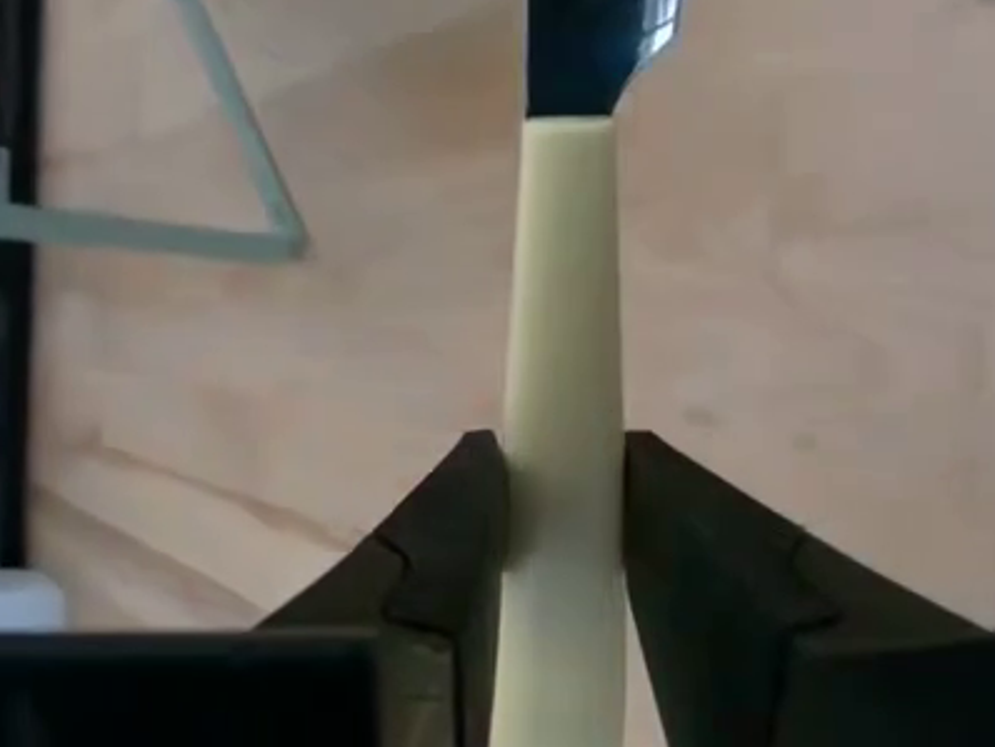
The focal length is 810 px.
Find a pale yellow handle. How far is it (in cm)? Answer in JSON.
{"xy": [558, 670], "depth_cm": 9.3}
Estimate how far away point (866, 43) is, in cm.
18.6
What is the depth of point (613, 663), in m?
0.095
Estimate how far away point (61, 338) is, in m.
0.600
